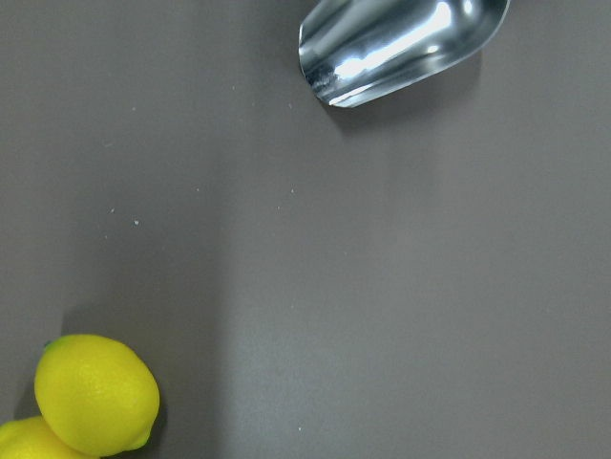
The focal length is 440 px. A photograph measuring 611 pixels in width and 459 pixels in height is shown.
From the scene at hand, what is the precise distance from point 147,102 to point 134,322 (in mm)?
164

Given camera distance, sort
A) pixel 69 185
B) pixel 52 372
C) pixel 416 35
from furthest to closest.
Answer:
1. pixel 69 185
2. pixel 416 35
3. pixel 52 372

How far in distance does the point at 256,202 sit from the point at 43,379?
0.180m

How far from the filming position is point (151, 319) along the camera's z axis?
0.332m

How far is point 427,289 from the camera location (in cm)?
33.8

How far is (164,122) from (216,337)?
0.164 meters

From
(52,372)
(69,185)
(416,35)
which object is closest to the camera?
(52,372)

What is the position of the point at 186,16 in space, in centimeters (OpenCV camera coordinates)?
(-8.8, -15.5, 32.4)

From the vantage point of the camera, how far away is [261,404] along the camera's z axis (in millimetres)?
337

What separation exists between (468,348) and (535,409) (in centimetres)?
7.3

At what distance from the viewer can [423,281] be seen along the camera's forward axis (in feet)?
1.107

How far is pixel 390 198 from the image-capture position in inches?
13.14

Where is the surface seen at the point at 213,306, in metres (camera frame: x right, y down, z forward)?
(-0.070, 0.059, 0.333)

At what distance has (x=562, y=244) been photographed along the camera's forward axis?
33.9 centimetres

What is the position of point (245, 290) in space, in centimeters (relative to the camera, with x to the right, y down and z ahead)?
(-4.6, 4.7, 33.4)

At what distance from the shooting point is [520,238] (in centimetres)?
33.8

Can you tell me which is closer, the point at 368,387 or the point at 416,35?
the point at 416,35

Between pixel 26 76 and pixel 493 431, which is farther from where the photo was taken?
pixel 493 431

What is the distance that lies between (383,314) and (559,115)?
0.202 meters

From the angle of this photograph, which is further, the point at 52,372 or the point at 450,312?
the point at 450,312

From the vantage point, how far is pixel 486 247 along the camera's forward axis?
0.338m

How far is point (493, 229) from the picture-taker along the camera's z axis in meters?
0.337

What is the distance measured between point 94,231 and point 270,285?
0.136 metres
